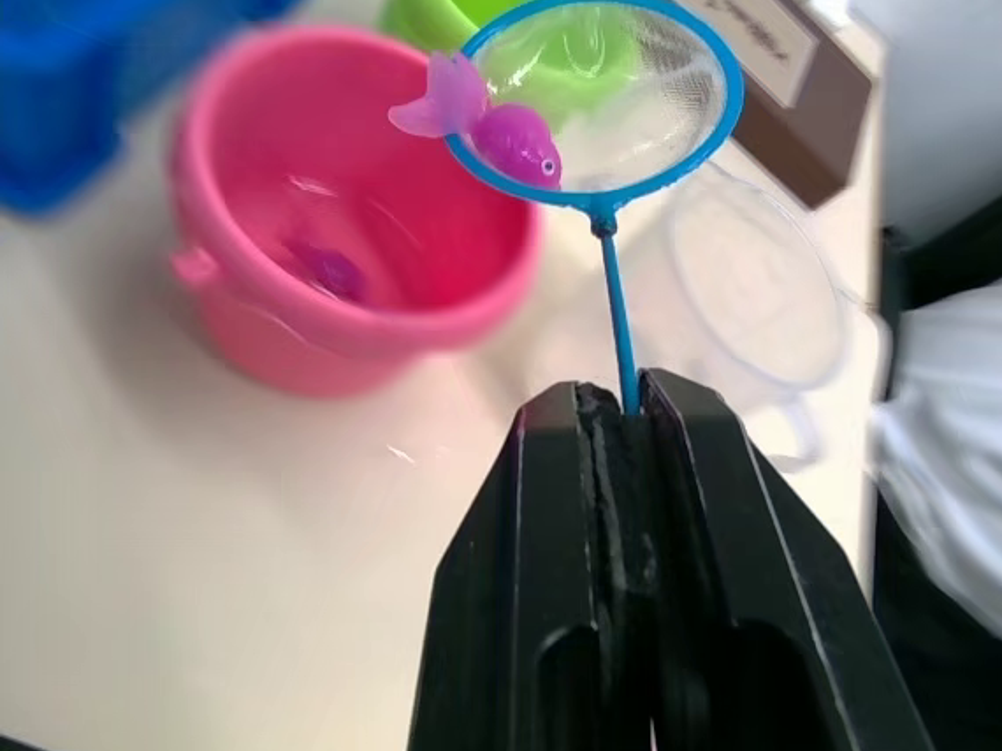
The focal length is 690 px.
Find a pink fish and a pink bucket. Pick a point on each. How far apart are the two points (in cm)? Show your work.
Pink fish: pixel (494, 122), depth ≈ 17.0 cm
Pink bucket: pixel (336, 208), depth ≈ 27.2 cm
Gap across the image ≈ 7.3 cm
Depth gap = 27.2 − 17.0 = 10.2 cm
Straight-line distance = √(gap across the image² + depth gap²) = √(7.3² + 10.2²) = 12.5 cm
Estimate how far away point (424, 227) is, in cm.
27.1
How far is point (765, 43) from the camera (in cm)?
51.6
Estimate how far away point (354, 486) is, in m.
0.248
